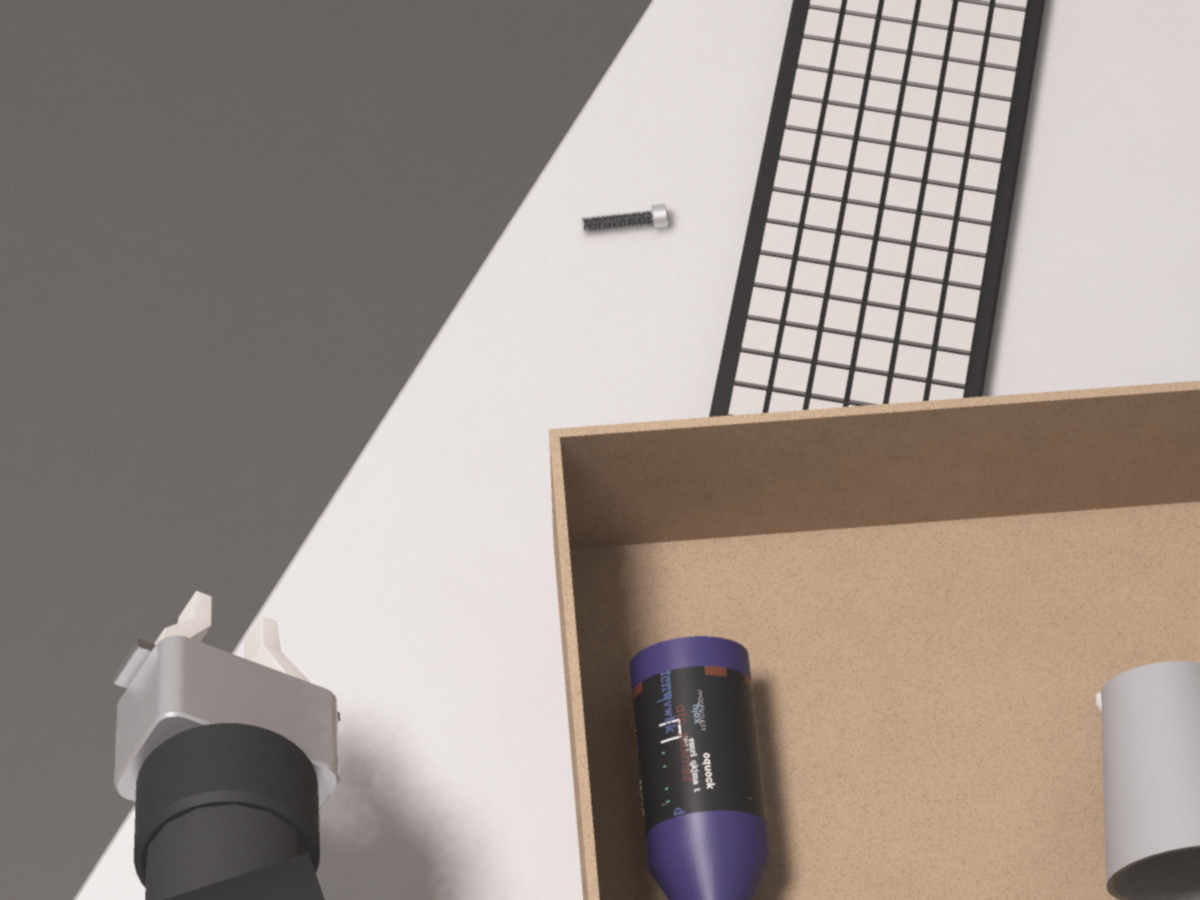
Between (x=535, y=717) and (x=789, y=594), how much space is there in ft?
0.45

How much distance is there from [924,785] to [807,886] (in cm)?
7.5

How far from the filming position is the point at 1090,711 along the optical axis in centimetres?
154.3

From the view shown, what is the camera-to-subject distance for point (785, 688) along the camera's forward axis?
5.082 feet

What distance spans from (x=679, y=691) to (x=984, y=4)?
443 millimetres

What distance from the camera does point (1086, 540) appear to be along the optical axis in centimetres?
158.4

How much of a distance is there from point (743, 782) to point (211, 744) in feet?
0.92

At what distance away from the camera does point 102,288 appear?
257.5 centimetres

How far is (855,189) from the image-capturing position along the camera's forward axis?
1.66 meters

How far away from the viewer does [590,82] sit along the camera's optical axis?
8.734 feet

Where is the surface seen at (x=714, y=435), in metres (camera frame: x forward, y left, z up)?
(1.490, -0.052, 0.007)

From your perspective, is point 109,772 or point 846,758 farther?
point 109,772

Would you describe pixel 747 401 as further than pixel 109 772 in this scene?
No

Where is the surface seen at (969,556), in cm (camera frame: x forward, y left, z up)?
(158.0, -17.8, -5.1)

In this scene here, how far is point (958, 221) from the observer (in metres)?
1.66

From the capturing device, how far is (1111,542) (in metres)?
1.58

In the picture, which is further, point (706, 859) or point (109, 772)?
point (109, 772)

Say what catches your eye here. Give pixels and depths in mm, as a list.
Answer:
- bolt (628,219): 1661 mm
